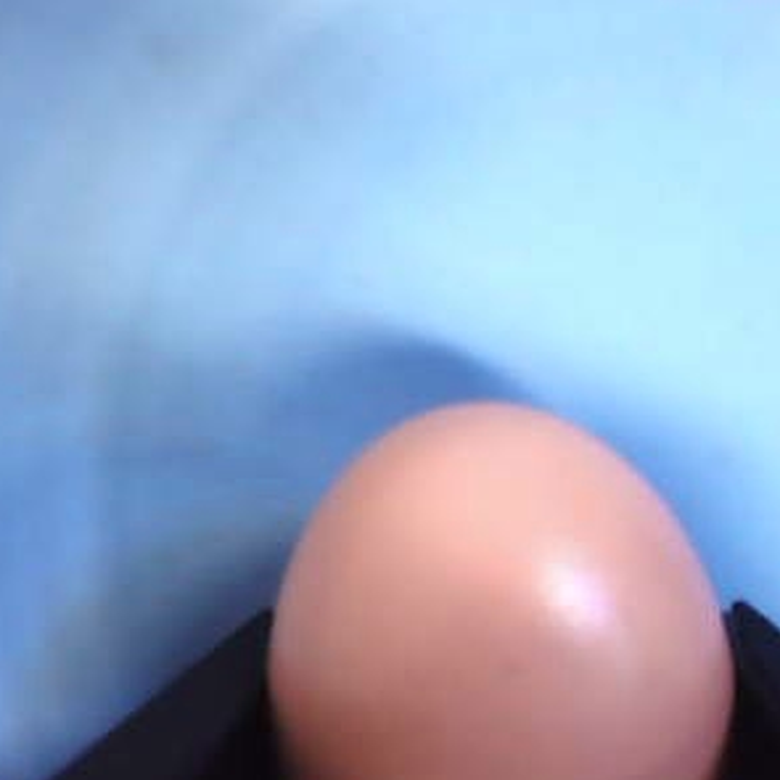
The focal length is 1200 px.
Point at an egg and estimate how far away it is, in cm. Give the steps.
Position in the image: (503, 683)
Edges: (273, 695), (731, 695)
Size in the image = 731 − 273 = 458 px
Actual size ≈ 4.1 cm
Distance from the camera = focal length × actual size / size in the image = 1200 × 4.1 / 458 = 10.7 cm
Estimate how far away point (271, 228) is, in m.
0.137
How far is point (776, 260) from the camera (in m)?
0.140
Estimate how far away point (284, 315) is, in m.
0.137
